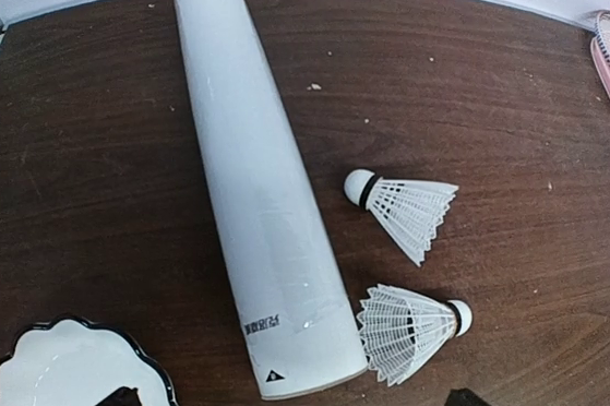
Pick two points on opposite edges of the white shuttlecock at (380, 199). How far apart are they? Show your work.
Actual size ≈ 7.5 cm
Endpoints: (345, 183), (438, 226)
Size in the image = √((438 − 345)² + (226 − 183)²) = 102 px
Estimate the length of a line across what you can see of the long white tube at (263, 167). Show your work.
Actual size ≈ 6.1 cm
Endpoints: (208, 183), (300, 157)
Size in the image = √((300 − 208)² + (183 − 157)²) = 96 px
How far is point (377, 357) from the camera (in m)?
0.227
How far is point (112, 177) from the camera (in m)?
0.271
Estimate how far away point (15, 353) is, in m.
0.180
